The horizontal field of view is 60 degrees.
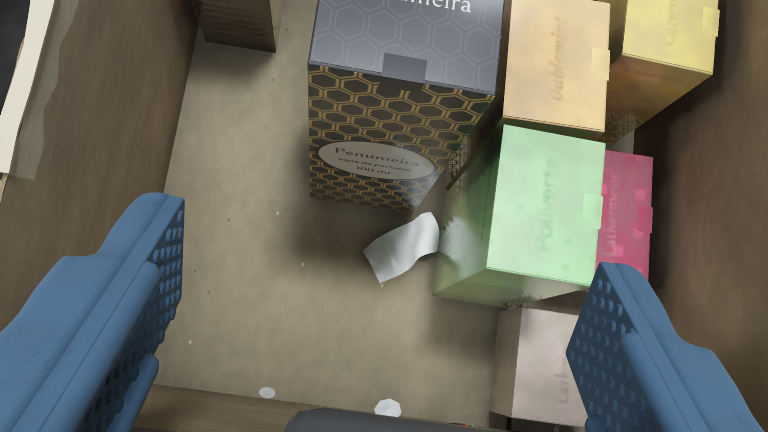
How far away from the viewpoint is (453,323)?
0.384 meters

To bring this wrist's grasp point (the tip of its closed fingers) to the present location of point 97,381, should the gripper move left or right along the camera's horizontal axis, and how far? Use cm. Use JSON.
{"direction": "left", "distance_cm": 4.3}

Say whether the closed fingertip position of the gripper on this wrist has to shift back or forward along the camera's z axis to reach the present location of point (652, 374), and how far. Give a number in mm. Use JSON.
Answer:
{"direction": "back", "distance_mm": 38}

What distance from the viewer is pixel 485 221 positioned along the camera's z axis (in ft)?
0.920

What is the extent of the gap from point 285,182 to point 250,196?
0.072 feet

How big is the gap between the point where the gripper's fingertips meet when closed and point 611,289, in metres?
0.051

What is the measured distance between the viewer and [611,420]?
13.6 cm

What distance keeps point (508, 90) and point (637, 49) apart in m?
0.075

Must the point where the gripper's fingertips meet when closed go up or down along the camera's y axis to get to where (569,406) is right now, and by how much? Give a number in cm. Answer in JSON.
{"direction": "down", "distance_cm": 8.1}

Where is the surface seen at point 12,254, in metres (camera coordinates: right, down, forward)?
(-0.118, 0.012, 0.211)

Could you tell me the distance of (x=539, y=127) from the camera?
0.938 ft

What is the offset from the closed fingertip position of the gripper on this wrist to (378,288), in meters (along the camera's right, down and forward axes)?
(-0.004, 0.027, 0.226)

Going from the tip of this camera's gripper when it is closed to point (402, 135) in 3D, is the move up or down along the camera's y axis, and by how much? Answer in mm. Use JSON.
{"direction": "up", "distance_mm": 47}

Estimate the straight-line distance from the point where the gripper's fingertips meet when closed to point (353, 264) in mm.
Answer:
229

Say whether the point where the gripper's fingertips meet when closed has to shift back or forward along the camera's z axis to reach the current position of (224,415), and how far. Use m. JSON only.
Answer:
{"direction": "forward", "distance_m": 0.093}

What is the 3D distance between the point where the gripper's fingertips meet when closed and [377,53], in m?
0.088

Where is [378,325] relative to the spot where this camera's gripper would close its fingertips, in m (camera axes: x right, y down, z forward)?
(-0.004, 0.047, 0.222)

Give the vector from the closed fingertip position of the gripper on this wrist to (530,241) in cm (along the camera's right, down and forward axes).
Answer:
(5.9, -0.5, 11.1)

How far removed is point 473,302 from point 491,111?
13.0 centimetres

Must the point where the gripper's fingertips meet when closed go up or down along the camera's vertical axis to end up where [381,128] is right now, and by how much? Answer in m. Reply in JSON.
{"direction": "up", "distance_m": 0.049}
